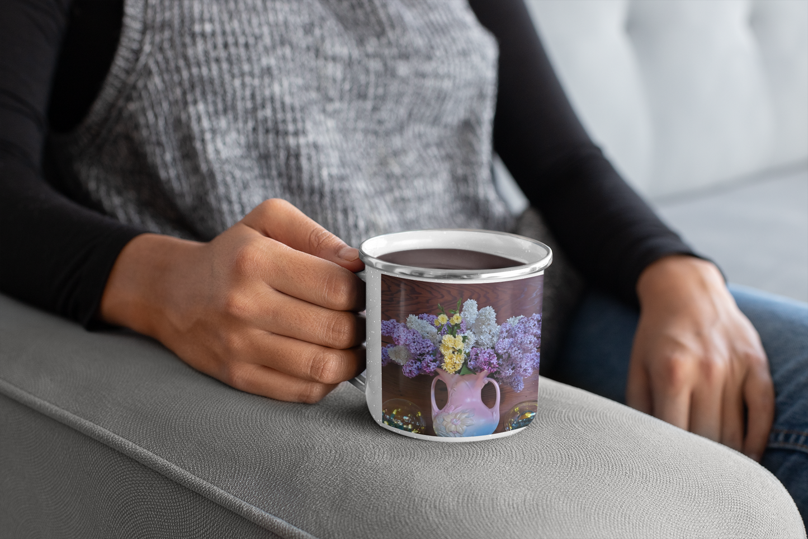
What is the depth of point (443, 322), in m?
0.396
